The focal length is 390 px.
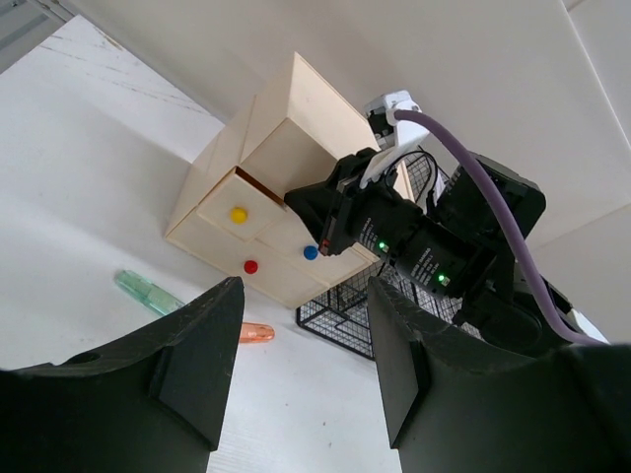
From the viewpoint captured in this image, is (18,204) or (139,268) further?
(139,268)

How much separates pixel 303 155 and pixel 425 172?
1.345 ft

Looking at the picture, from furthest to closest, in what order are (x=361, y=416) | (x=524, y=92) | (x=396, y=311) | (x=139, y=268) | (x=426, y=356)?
1. (x=524, y=92)
2. (x=361, y=416)
3. (x=139, y=268)
4. (x=396, y=311)
5. (x=426, y=356)

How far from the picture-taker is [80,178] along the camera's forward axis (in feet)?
1.477

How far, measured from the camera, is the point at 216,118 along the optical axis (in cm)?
72.3

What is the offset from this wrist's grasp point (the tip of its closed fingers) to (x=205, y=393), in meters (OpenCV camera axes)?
(-0.024, 0.024, -0.048)

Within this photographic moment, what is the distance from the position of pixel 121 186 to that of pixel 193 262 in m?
0.132

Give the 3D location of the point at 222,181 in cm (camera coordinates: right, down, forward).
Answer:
(-10.7, -6.7, 43.1)

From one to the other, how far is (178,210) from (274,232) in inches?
5.20

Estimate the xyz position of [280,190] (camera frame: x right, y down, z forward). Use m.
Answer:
(-0.043, -0.058, 0.437)

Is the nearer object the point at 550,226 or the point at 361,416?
the point at 361,416

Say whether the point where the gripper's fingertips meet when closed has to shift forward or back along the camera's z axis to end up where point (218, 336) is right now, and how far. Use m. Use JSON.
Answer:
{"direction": "back", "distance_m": 0.036}

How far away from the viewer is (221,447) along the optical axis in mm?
410

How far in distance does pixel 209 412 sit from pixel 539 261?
3.602 ft

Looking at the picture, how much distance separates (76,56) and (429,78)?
0.573 meters

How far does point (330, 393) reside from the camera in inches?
22.58

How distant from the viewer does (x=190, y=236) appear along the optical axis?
0.491 metres

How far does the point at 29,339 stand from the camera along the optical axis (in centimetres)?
33.5

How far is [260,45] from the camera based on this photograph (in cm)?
66.1

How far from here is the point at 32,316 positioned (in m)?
0.345

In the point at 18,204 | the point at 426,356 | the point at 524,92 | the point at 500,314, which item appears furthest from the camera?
the point at 524,92

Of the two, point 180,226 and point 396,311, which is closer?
point 396,311

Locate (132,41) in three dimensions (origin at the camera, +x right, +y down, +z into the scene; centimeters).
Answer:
(-31.4, -33.9, 64.7)

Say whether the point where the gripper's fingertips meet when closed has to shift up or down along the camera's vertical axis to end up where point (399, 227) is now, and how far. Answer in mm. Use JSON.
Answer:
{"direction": "up", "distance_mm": 29}

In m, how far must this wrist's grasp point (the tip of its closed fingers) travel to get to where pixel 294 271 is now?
0.393

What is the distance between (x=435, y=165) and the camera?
67.0cm

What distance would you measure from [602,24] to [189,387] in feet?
2.799
